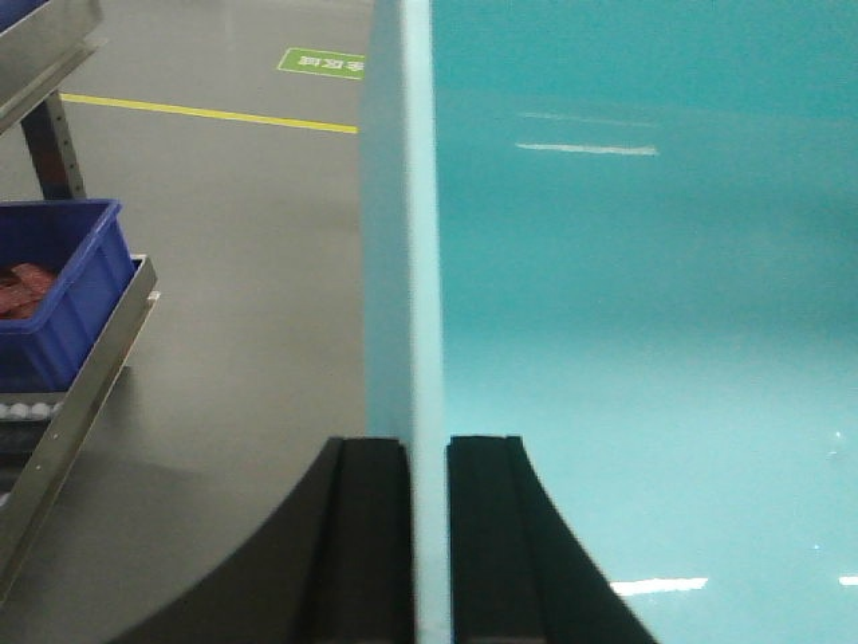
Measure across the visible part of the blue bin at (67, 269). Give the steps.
Actual span ≈ 37.1 cm
Edges: (67, 201), (67, 388)
Span in the image = 388 - 201 = 187 px
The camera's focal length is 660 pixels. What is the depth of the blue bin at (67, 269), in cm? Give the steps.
Depth = focal length · actual span / span in the image = 660 · 37.1 / 187 = 130.9 cm
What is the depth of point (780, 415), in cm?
21.7
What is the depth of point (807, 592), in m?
0.202
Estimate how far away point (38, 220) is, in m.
1.322
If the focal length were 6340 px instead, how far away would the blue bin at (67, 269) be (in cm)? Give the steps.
Depth = focal length · actual span / span in the image = 6340 · 37.1 / 187 = 1257.8 cm
